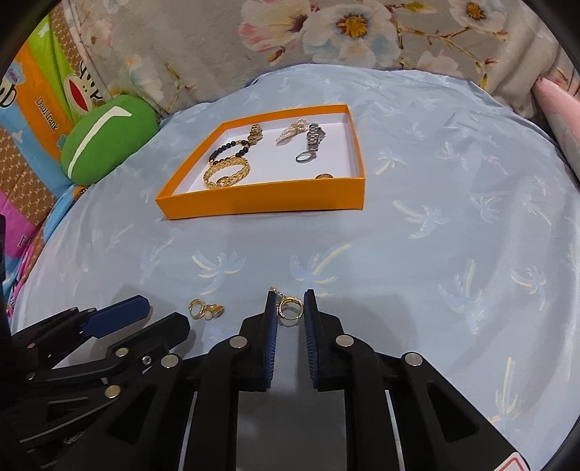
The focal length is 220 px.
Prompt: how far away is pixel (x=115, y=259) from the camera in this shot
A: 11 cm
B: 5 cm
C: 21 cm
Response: C: 21 cm

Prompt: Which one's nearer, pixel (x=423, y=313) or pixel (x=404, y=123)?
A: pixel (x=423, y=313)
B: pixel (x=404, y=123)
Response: A: pixel (x=423, y=313)

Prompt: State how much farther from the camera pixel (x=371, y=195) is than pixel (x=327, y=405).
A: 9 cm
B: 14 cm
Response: A: 9 cm

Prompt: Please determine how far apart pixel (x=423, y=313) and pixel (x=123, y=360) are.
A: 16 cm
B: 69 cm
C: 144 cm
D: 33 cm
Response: A: 16 cm

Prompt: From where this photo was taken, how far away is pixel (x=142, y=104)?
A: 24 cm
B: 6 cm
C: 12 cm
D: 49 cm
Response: D: 49 cm

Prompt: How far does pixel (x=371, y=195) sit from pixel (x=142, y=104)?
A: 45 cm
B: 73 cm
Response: B: 73 cm

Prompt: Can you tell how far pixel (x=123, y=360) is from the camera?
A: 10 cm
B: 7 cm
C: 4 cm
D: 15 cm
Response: B: 7 cm

